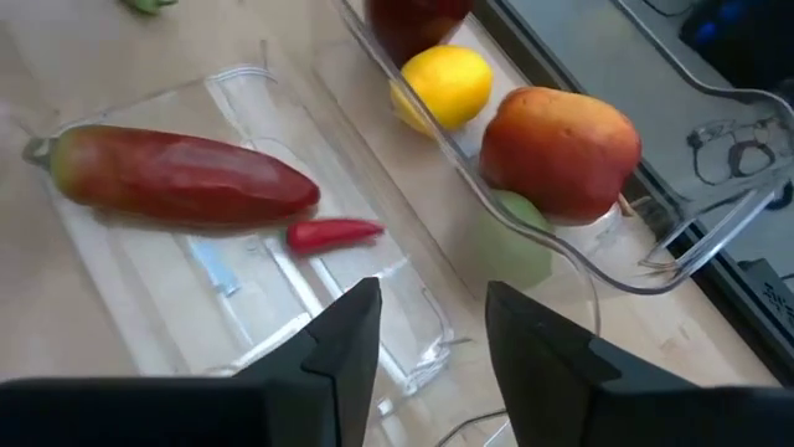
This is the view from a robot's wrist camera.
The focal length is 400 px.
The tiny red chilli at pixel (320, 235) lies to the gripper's left.
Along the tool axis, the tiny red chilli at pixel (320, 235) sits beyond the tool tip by 11 centimeters.
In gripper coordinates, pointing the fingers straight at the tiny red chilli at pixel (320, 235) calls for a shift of 5 centimeters to the left and 3 centimeters down.
